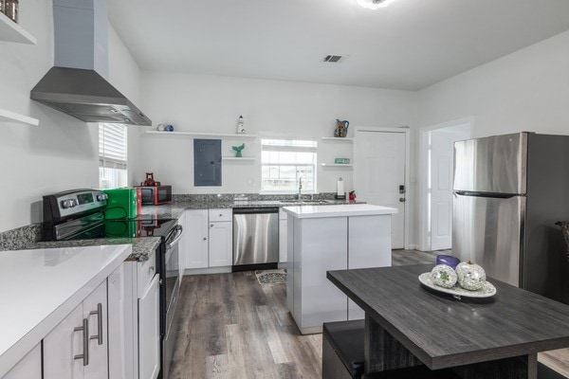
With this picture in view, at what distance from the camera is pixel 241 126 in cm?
439

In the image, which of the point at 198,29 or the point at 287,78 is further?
the point at 287,78

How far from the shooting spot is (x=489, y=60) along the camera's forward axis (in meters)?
3.78

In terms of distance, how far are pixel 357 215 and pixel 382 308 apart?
1.39 meters

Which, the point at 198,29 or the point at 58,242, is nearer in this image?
the point at 58,242

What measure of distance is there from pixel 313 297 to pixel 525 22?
10.8 feet

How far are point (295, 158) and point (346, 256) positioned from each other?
2605mm

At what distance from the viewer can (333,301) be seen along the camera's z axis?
243 centimetres

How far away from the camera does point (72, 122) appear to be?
7.17ft

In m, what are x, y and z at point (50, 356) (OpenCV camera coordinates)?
(-0.58, 0.42, 0.74)

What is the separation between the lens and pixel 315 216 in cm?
231

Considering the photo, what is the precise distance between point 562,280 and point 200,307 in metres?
3.39

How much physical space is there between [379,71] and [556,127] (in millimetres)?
2134

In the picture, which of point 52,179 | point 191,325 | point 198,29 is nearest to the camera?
point 52,179

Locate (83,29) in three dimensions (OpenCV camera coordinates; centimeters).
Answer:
(-136, -108, 201)

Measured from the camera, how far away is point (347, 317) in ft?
8.04

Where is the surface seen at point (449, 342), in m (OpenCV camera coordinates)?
(0.47, 0.44, 0.85)

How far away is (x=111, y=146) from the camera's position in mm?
3068

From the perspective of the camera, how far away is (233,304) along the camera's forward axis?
300cm

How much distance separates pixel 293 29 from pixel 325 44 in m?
0.49

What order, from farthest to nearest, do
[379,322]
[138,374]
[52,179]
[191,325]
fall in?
[191,325], [52,179], [138,374], [379,322]

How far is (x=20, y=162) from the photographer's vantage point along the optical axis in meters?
1.59

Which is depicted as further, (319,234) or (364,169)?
(364,169)
